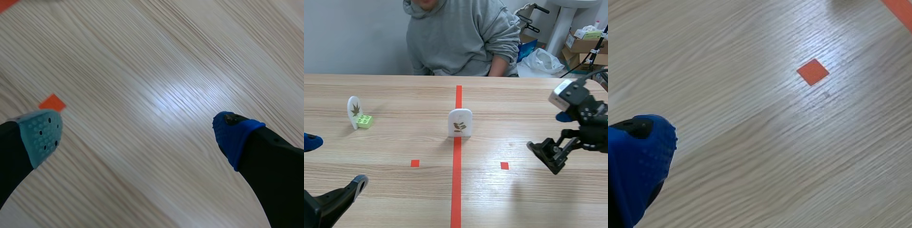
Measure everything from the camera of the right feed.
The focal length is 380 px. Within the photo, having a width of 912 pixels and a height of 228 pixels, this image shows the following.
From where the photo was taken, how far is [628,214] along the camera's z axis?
3.76 inches

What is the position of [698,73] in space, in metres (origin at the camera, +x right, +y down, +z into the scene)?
(-0.053, -0.036, 0.338)

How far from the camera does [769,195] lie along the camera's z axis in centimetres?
28.9

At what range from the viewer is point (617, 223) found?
9.4cm

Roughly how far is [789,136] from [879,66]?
96mm

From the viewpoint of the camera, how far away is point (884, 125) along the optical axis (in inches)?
11.52

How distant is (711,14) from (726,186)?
161mm

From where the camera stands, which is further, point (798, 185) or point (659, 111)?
point (659, 111)

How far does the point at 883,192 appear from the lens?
27.5 cm

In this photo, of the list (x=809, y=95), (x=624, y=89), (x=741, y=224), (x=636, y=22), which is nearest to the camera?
(x=741, y=224)

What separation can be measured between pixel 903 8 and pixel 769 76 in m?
0.13

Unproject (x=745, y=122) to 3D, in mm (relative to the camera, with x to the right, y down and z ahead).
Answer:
(-11, 7, 314)

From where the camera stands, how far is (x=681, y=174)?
0.31m

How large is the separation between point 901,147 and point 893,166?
0.02 m

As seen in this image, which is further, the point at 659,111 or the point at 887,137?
the point at 659,111

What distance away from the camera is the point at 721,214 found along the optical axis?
29.1cm

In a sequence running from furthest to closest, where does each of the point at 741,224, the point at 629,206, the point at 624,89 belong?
1. the point at 624,89
2. the point at 741,224
3. the point at 629,206

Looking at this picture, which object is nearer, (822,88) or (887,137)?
(887,137)

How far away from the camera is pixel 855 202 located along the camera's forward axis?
276 mm

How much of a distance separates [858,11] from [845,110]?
0.315ft

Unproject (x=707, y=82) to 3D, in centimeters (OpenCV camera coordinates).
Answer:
(-4.5, -2.7, 33.3)

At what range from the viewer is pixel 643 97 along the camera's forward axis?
1.112 ft

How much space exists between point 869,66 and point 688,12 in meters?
0.17
